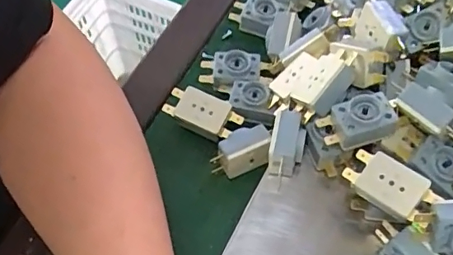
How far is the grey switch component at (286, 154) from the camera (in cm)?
32.6
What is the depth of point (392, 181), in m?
0.286
